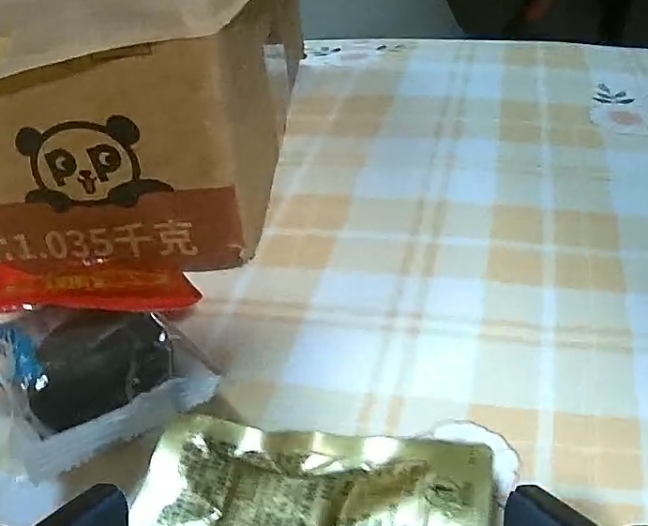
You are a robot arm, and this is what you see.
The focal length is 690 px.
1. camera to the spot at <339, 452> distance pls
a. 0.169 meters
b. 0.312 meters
a
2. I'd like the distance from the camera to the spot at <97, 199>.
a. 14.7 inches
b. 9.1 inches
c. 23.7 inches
b
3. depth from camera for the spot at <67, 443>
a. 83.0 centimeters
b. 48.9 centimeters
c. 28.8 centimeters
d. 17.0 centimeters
d
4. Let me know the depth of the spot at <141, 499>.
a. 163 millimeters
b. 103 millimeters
a
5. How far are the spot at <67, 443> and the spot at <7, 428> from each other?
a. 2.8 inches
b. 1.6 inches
b
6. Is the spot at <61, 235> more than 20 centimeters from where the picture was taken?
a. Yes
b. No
a
